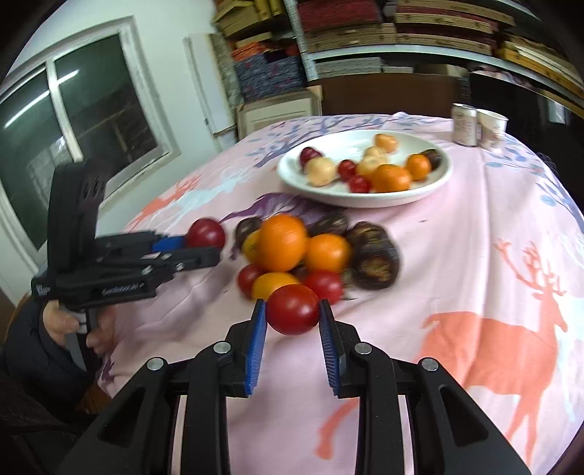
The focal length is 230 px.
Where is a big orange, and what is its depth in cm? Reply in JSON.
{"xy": [283, 238], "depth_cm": 16.2}
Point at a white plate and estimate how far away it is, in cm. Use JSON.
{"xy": [339, 145], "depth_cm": 38.3}
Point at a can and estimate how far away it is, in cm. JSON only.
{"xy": [463, 114], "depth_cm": 30.1}
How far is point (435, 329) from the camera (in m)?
0.13
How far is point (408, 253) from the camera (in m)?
0.19
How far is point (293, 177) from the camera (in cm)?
31.6
